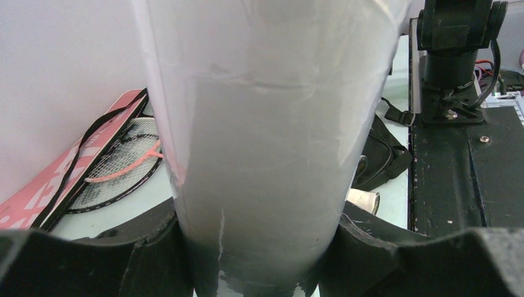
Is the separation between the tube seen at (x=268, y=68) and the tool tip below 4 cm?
No.
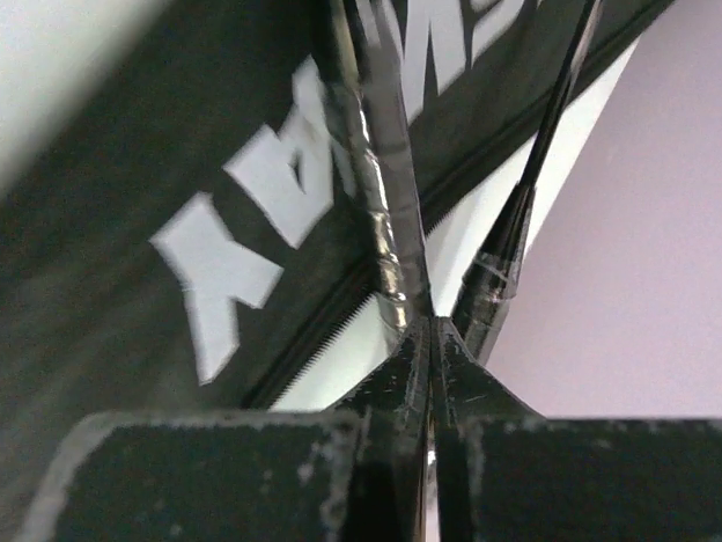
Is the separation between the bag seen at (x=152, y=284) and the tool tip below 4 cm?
No.
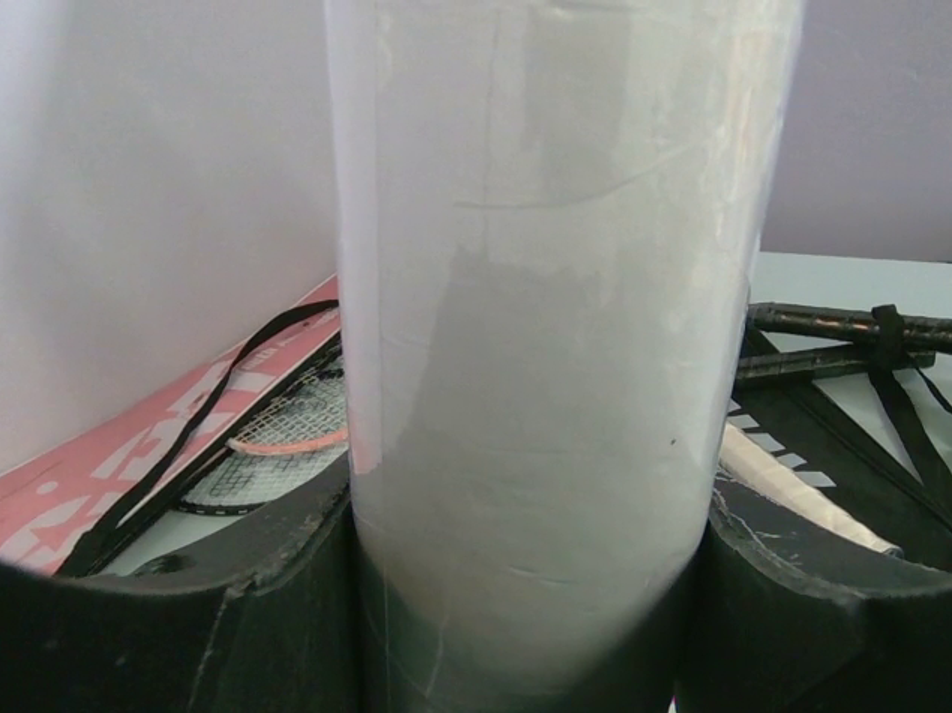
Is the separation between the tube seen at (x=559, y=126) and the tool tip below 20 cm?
Yes.
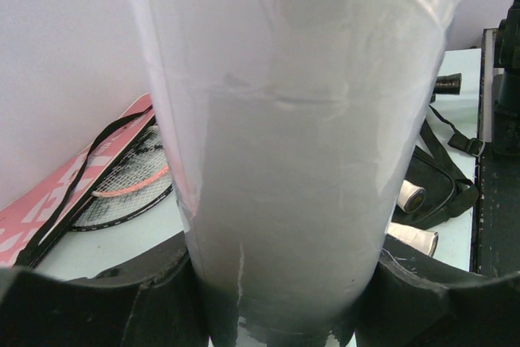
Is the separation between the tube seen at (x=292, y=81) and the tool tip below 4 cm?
No.
